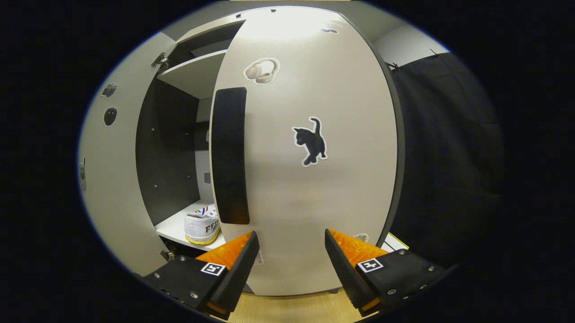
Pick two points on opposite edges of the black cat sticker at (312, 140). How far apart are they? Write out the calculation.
Real size ≈ 3.5 cm
Edge pixels: (295, 145), (324, 138)
Apparent size = √((324 - 295)² + (145 - 138)²) = 30 px
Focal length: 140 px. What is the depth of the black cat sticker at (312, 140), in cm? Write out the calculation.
Distance = focal length · real size / apparent size = 140 · 3.5 / 30 = 16.3 cm
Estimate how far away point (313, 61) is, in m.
0.144
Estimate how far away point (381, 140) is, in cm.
16.2
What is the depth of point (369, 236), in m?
0.183
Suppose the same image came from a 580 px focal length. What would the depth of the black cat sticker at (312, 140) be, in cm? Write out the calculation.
Distance = focal length · real size / apparent size = 580 · 3.5 / 30 = 67.7 cm
